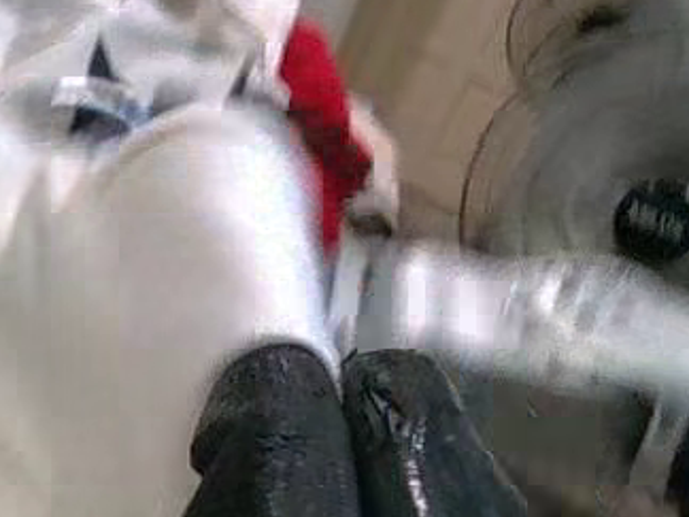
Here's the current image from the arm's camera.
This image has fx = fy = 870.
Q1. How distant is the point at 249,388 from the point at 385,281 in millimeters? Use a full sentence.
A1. The distance of the point at 385,281 from the point at 249,388 is about 186 millimeters.

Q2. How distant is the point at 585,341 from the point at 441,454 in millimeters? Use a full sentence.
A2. The distance of the point at 441,454 from the point at 585,341 is about 193 millimeters.

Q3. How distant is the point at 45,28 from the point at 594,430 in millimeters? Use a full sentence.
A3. The distance of the point at 594,430 from the point at 45,28 is about 347 millimeters.

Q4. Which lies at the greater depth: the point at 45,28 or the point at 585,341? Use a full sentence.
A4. Comparing the point at 585,341 and the point at 45,28, the more distant object is the point at 45,28.

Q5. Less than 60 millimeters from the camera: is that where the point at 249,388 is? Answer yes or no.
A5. No

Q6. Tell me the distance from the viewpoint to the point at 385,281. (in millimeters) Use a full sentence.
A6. The range from the camera to the point at 385,281 is 264 millimeters.

